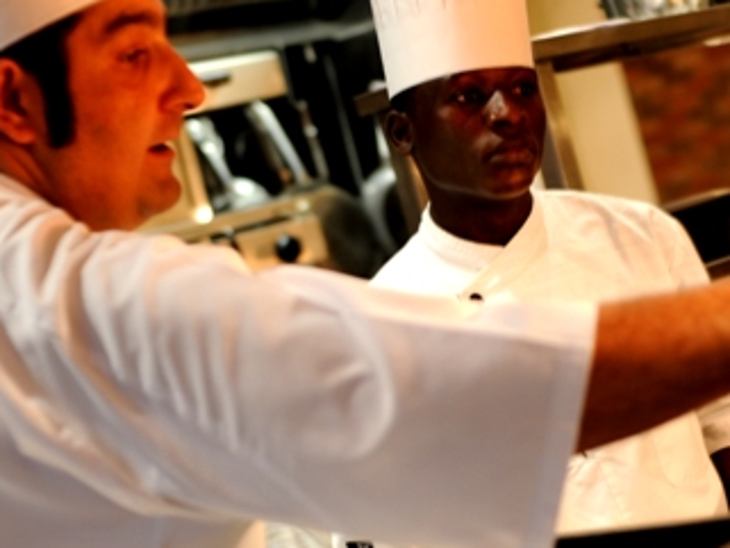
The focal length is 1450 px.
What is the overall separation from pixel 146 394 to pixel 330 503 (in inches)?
6.6

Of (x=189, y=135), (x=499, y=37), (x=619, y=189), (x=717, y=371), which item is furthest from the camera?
(x=619, y=189)

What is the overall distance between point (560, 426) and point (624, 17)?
2.04 m

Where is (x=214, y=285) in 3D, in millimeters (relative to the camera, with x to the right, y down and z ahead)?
(-116, 9, 1132)

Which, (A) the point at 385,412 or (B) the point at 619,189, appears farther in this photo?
(B) the point at 619,189

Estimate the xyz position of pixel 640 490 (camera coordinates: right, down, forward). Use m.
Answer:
(0.40, 0.32, 2.11)

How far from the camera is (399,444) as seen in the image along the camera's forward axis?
1.10m

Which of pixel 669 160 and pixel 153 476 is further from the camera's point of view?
pixel 669 160

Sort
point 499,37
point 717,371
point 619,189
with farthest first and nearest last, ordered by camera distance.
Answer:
point 619,189, point 499,37, point 717,371

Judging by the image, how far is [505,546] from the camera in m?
1.13

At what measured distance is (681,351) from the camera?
3.57 ft

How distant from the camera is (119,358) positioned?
1.15 metres

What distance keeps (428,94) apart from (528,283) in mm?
343

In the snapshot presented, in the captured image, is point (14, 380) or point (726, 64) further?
point (726, 64)

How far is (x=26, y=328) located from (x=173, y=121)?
13.2 inches

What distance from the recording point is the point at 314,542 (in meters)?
3.37

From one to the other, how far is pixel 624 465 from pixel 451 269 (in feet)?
1.37

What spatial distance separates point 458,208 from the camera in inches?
90.2

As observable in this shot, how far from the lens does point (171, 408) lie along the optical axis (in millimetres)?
1139

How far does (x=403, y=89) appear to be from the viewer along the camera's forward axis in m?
2.37

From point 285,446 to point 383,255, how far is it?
11.3 feet

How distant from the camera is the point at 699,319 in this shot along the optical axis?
1095mm

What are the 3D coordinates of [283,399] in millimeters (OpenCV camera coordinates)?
(-62, 94, 1103)
